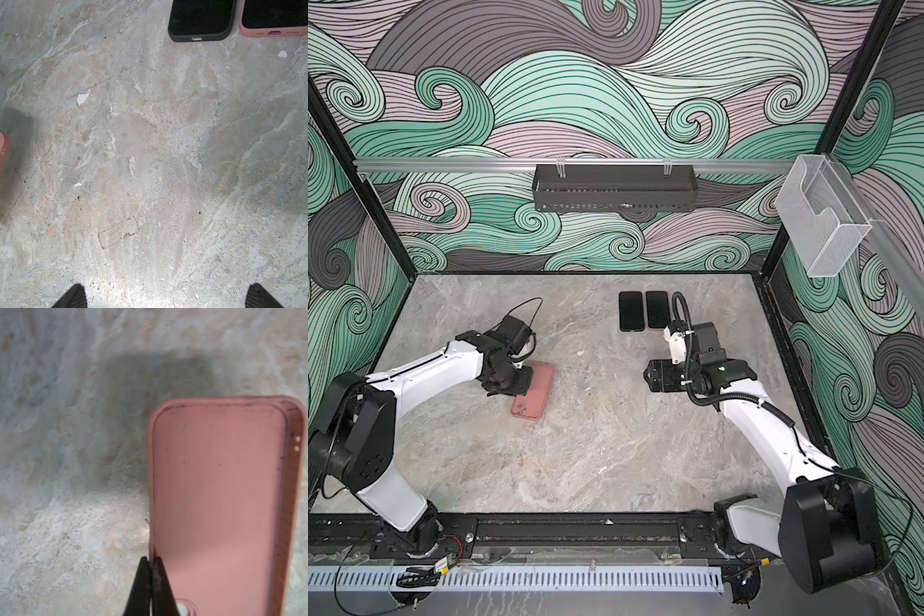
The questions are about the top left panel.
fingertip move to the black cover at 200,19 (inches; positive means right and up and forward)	2, 5, 9
